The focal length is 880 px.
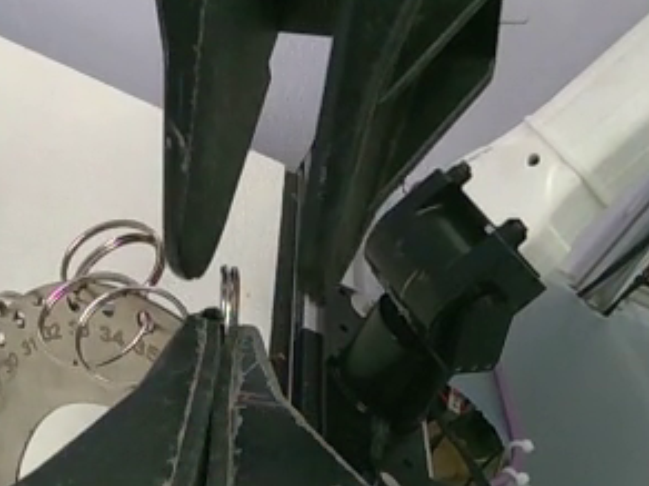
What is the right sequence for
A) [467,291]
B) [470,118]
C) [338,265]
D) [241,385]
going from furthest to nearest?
1. [470,118]
2. [467,291]
3. [338,265]
4. [241,385]

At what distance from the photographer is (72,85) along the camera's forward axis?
67.3cm

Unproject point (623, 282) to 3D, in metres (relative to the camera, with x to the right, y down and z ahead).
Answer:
(0.268, 0.036, 0.811)

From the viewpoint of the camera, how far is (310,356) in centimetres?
55.4

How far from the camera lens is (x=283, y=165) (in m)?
0.800

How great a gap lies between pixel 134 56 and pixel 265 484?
0.699m

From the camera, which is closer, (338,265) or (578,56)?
(338,265)

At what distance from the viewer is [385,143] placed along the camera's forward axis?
17.8 centimetres

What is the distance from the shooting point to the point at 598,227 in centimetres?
82.1

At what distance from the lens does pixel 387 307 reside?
0.509m

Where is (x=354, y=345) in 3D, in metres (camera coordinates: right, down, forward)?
(0.017, 0.061, 0.528)

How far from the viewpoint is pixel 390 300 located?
50.9 centimetres

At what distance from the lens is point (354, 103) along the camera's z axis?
0.511 ft

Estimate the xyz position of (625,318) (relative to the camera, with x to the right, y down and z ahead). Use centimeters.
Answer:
(27.9, 7.1, 84.0)

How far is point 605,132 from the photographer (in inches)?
17.58

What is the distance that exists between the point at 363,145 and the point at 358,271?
482 mm

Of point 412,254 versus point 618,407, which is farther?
point 618,407

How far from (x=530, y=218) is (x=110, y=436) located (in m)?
0.379

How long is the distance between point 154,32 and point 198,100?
59.7 cm

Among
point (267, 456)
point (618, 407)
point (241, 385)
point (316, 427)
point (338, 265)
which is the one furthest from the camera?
point (618, 407)

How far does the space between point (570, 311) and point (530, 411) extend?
183 millimetres

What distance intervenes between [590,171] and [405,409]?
0.173 metres

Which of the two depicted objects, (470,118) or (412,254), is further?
(470,118)
